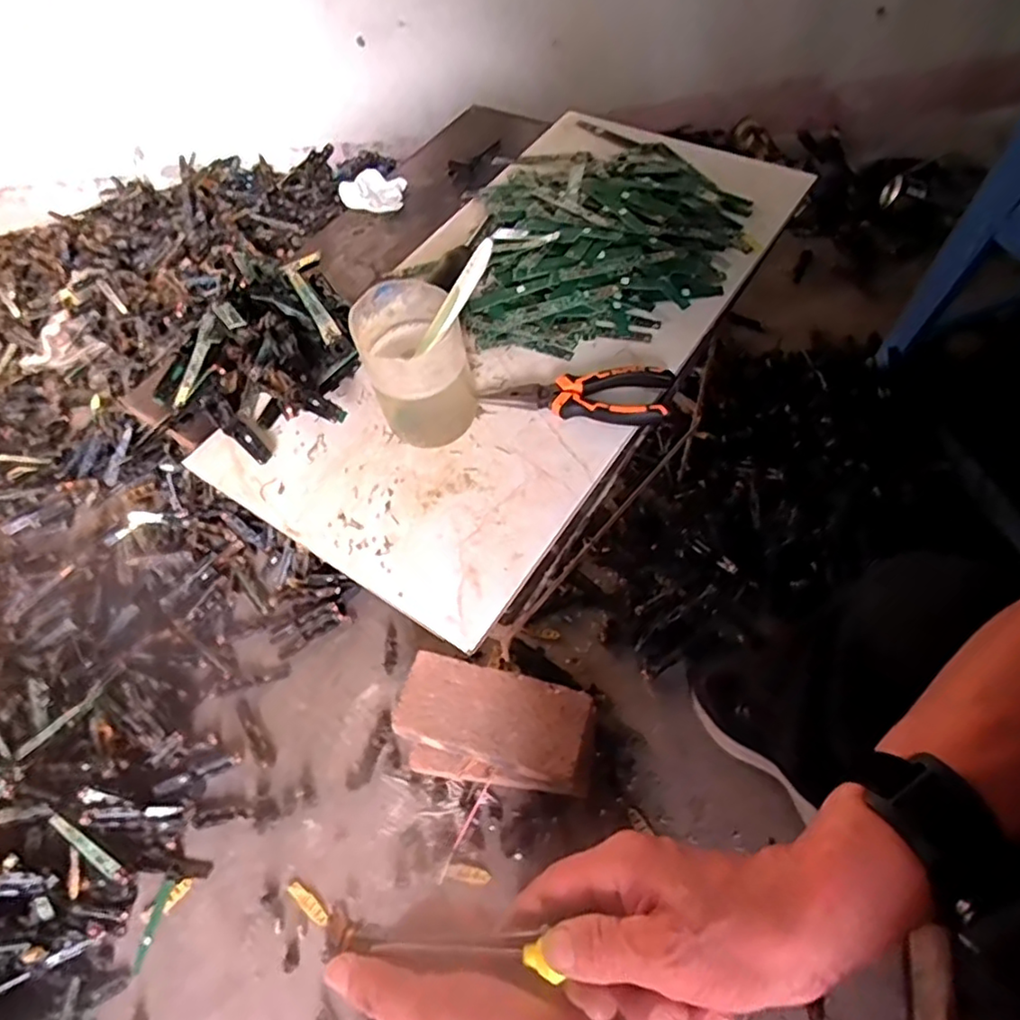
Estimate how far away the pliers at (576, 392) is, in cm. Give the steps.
Edge pixels: (478, 397), (663, 397)
Actual size across the view: about 15.1 cm
Size in pixels = 663 - 478 = 185 px
Focal length: about 640 px
Depth = focal length * actual size / size in pixels = 640 * 15.1 / 185 = 52.2 cm
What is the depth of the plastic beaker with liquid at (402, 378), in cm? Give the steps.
Edge pixels: (388, 279), (448, 444)
Actual size across the view: about 13.4 cm
Size in pixels = sqrt((448 - 388)^2 + (444 - 279)^2) = 176 px
Depth = focal length * actual size / size in pixels = 640 * 13.4 / 176 = 48.7 cm
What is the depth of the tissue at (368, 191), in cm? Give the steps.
Edge pixels: (338, 185), (404, 196)
Actual size across the view: about 7.5 cm
Size in pixels = sqrt((404 - 338)^2 + (196 - 185)^2) = 67 px
Depth = focal length * actual size / size in pixels = 640 * 7.5 / 67 = 71.6 cm
